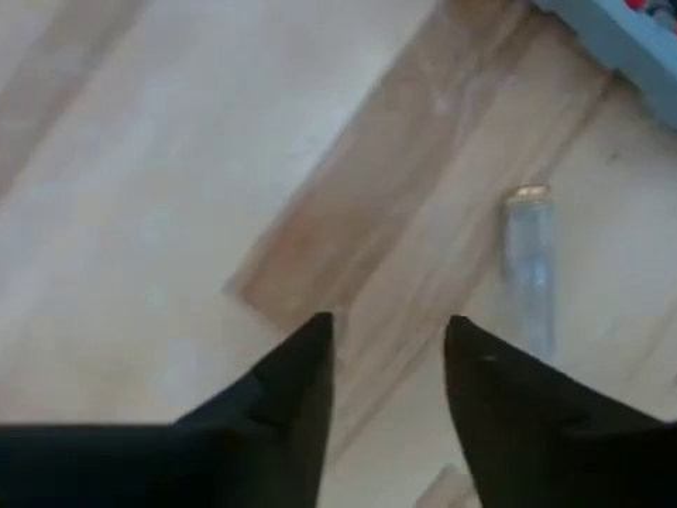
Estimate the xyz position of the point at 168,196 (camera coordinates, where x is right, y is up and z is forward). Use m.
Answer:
(-0.052, 0.017, 0.141)

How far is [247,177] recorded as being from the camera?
14.1 cm

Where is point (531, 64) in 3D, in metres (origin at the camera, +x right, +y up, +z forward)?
(0.060, 0.059, 0.141)

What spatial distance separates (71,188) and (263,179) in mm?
58

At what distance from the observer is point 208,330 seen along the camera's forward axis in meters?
0.143

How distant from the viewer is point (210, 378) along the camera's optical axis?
14.4 cm

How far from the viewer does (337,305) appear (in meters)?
0.144

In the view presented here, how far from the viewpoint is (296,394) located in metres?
0.065

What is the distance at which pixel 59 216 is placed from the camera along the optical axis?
0.460 feet

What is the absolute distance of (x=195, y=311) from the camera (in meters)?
0.143

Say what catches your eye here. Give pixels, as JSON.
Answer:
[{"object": "clear-handled screwdriver", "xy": [533, 261]}]

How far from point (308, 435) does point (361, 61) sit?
0.112 meters

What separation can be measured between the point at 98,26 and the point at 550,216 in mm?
150

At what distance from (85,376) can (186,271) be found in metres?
0.046

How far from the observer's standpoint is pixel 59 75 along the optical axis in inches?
5.44
